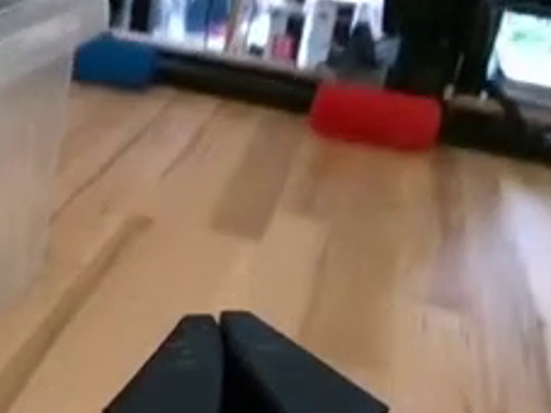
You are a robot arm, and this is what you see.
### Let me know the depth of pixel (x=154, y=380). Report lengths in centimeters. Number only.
8.1

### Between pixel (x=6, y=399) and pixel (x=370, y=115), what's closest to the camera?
pixel (x=6, y=399)

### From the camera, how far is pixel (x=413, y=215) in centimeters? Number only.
54.9

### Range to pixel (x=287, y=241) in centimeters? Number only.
48.5

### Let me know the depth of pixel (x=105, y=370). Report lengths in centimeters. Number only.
34.7

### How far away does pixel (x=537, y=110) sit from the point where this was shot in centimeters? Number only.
76.7

